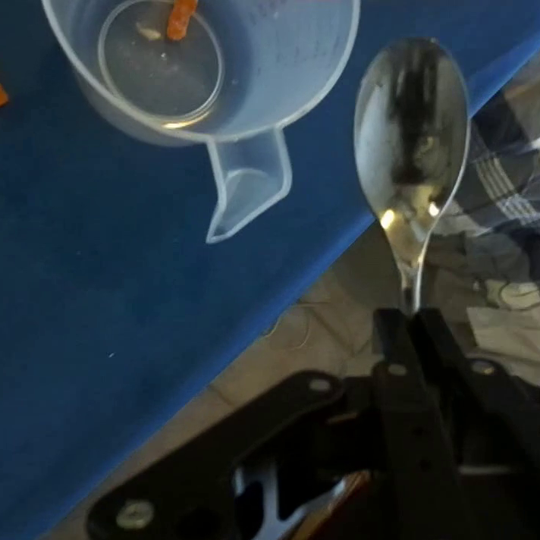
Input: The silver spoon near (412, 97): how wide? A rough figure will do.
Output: 3 cm
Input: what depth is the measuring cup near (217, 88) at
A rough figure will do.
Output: 35 cm
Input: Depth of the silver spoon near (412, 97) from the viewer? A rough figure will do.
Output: 16 cm
